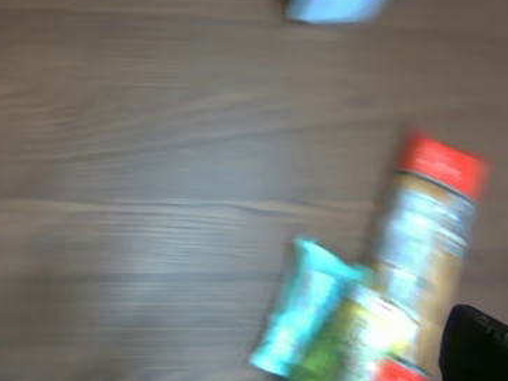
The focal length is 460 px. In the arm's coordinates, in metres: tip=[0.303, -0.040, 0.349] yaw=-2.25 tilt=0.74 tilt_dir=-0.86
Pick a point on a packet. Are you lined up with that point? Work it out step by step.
Packet: at (320, 278)
Spot straight below the gripper: (126, 302)
Offset right in the picture ≈ 0.180 m
Offset up in the picture ≈ 0.025 m
Picture right, in the arm's axes = (cos(yaw), sin(yaw)) = (cos(-2.25), sin(-2.25)) = (-0.628, -0.778)
Picture up, in the arm's axes = (-sin(yaw), cos(yaw)) = (0.778, -0.628)
Move = offset right · picture right + offset up · picture up = 0.180 · (-0.628, -0.778) + 0.025 · (0.778, -0.628) = (-0.094, -0.156) m
Goal = tip + move = (0.303, -0.040) + (-0.094, -0.156) = (0.209, -0.196) m
Length of the move = √((-0.094)² + (-0.156)²) = 0.182 m
Lined up (within 0.02 m)? 0.182 ≥ 0.02, so no
